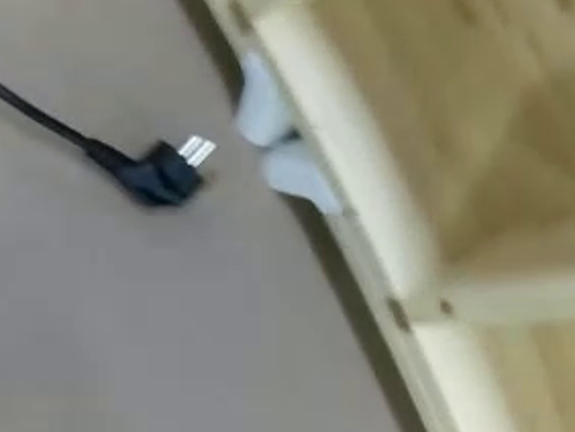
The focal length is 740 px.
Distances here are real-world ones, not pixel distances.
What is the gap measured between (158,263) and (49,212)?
0.228 feet

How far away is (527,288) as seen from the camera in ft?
1.058

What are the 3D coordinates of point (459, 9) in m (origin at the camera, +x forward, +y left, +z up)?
(0.472, -0.117, 0.137)

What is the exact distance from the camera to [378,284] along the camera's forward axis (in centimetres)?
42.3

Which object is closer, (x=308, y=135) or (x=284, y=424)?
(x=308, y=135)

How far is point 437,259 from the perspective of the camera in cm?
42.7

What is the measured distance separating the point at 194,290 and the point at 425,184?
149 mm

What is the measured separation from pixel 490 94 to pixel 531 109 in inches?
1.42

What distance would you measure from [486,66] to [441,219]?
0.373ft

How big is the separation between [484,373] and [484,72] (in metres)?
0.190

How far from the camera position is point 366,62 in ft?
1.408

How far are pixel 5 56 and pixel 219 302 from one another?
0.641 ft

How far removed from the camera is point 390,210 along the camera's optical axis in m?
0.418

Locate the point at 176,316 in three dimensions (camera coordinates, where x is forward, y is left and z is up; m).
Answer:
(0.425, 0.064, -0.059)

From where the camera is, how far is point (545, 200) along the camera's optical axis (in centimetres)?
47.1

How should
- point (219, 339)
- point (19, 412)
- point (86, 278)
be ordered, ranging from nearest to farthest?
point (19, 412)
point (86, 278)
point (219, 339)

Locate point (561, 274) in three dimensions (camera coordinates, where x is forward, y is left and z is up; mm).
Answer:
(305, -119, -22)

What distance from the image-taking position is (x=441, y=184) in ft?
1.435

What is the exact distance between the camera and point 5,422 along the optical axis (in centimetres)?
37.1

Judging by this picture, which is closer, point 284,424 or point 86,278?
point 86,278

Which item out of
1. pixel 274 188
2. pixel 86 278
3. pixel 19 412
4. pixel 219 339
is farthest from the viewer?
pixel 274 188

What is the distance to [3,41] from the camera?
0.410 meters

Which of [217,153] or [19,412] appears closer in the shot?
[19,412]
